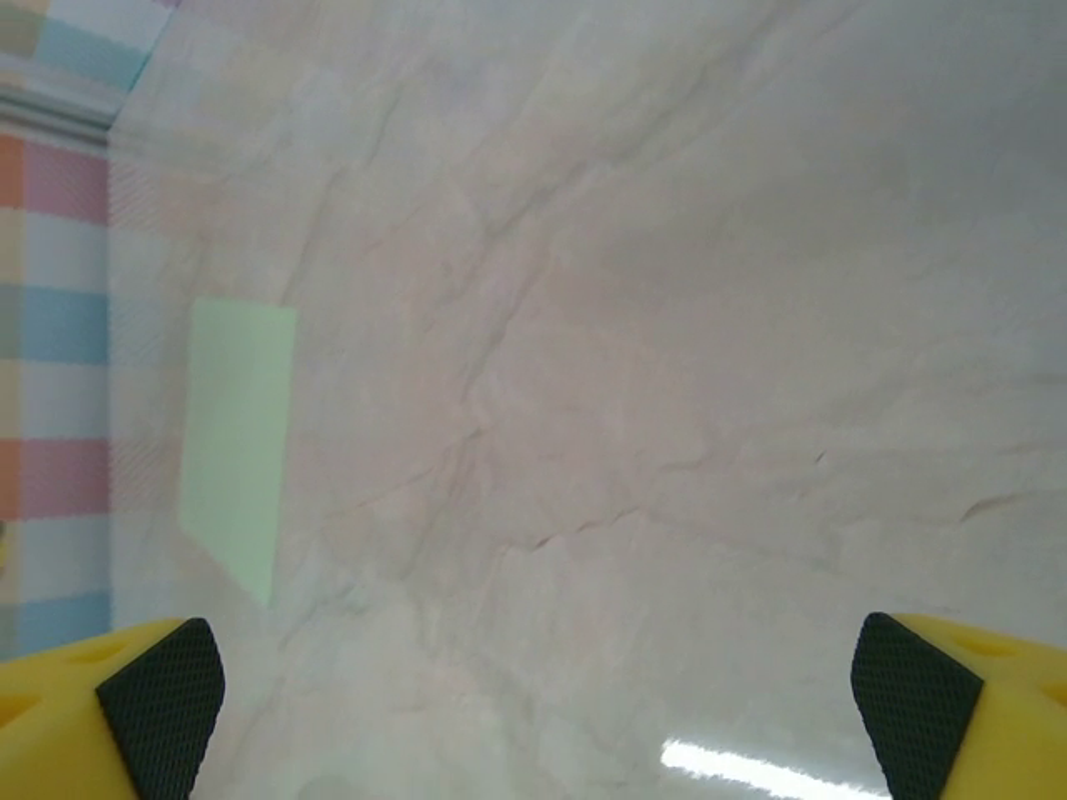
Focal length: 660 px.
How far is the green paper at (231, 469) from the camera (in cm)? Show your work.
Physical size: about 19.0 cm
Edges: (224, 567), (245, 301)
Size in pixels = sqrt((245 - 224)^2 + (567 - 301)^2) = 267 px
Distance from the camera = focal length * physical size / size in pixels = 660 * 19.0 / 267 = 47.0 cm
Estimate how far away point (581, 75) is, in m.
0.234
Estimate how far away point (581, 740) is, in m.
0.227
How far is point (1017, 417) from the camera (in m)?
0.141
